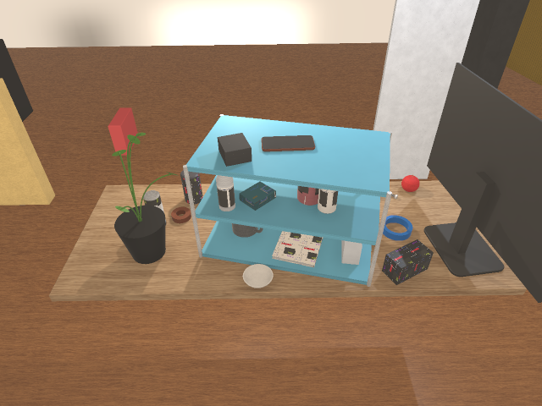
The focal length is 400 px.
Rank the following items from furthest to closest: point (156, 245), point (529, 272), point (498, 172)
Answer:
1. point (156, 245)
2. point (498, 172)
3. point (529, 272)

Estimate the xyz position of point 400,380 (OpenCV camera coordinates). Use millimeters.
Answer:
(582, 799, 1790)

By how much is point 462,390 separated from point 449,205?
0.902 m

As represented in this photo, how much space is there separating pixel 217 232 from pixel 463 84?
877mm

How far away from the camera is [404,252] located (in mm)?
1155

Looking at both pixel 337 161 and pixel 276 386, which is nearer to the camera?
pixel 337 161

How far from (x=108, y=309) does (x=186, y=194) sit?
3.464 feet

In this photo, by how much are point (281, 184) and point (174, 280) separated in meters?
0.434

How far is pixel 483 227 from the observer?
113.7 centimetres

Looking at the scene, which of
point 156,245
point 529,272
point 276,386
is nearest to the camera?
point 529,272

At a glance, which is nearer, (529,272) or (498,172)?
(529,272)

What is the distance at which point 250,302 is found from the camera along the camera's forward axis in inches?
83.72

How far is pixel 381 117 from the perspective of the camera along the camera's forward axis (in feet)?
8.693

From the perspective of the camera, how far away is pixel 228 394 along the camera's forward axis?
5.735 ft

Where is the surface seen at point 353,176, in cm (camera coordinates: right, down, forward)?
(20.6, -6.7, 99.2)

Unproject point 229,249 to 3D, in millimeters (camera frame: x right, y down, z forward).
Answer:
(-129, 148, 1251)

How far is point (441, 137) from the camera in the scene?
130.6cm

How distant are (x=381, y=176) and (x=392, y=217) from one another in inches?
15.75

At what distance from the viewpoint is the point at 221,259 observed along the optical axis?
4.059 feet

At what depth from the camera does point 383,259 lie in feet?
4.049

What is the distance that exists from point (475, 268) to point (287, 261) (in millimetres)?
562

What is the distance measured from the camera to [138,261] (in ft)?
4.023
